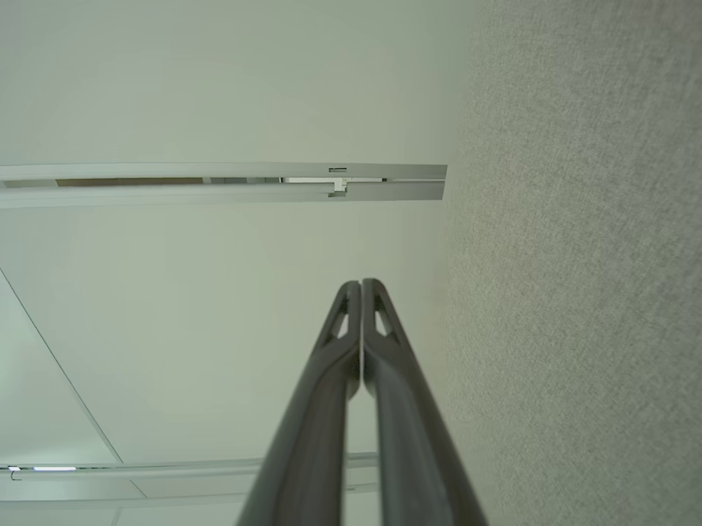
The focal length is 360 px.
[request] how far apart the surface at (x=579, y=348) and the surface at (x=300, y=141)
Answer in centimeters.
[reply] 61.2 centimeters.
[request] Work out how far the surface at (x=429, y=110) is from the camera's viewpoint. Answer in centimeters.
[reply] 66.7 centimeters.
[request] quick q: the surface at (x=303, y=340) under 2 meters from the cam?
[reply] Yes.
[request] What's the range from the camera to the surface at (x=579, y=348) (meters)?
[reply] 0.188 meters.
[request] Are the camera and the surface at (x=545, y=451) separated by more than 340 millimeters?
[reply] No.
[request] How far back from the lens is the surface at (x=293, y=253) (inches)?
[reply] 31.7 inches.
